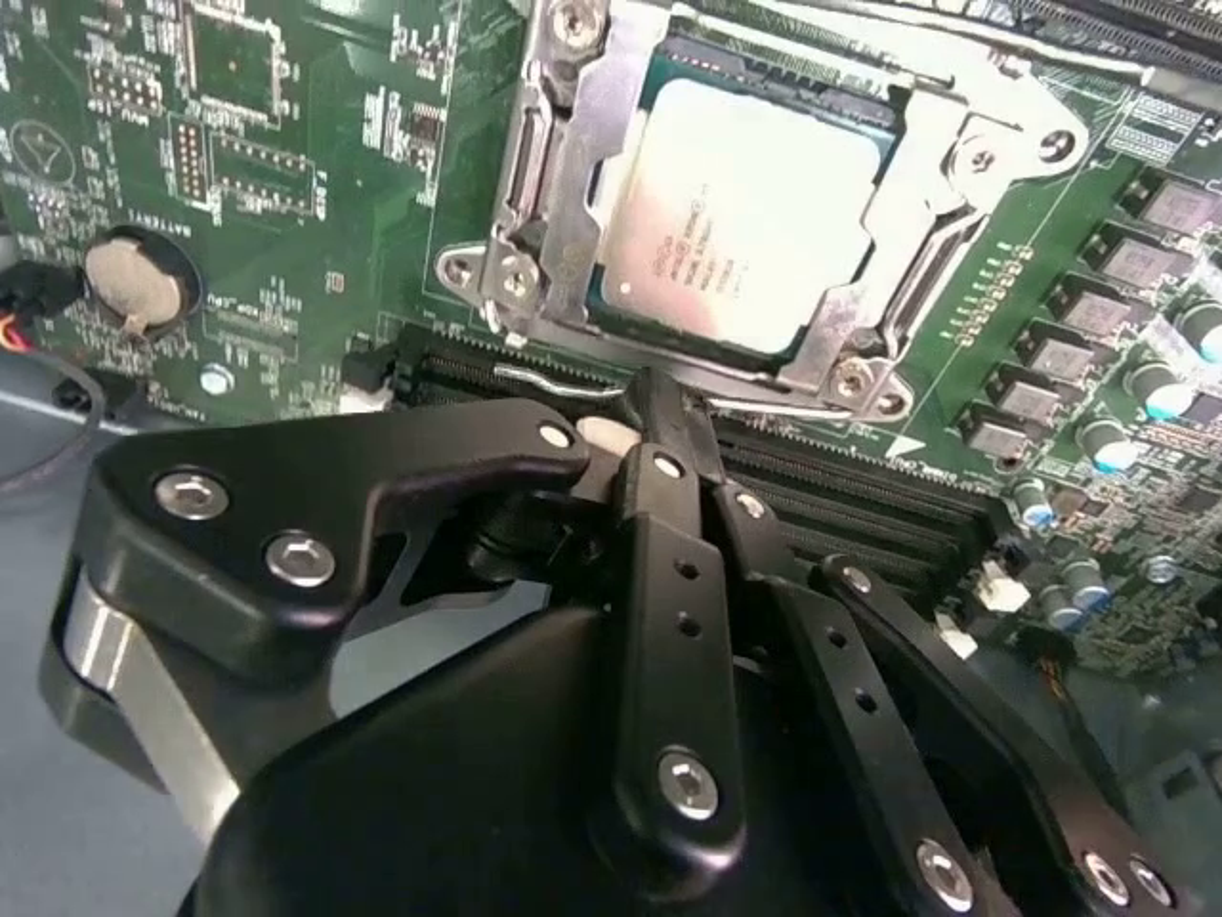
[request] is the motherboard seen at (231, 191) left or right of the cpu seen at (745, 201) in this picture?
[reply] left
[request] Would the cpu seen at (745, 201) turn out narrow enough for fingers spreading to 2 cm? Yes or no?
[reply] No
